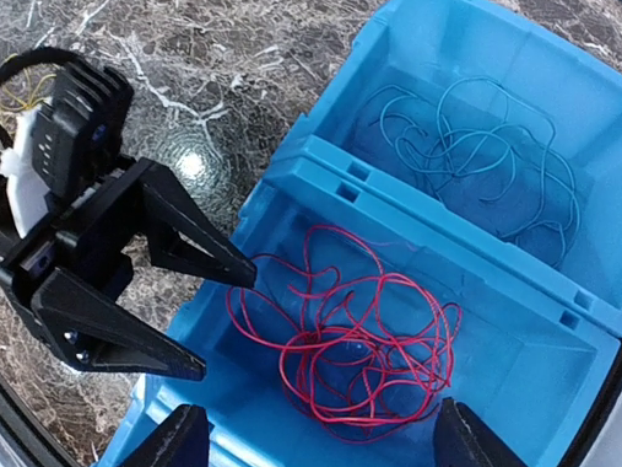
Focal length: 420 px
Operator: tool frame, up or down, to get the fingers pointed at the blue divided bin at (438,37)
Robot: It's up.
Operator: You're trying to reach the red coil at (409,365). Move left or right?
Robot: Right, judging by the image.
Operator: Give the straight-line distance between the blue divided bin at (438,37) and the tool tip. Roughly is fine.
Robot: Distance is 0.27 m.
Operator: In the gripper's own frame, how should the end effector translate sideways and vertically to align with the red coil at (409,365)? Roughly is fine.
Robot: Go 0.06 m right and 0.13 m down.
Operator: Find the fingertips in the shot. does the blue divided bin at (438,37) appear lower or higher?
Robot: The blue divided bin at (438,37) is higher in the shot.
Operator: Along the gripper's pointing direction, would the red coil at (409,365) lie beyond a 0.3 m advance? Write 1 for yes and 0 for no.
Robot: 0
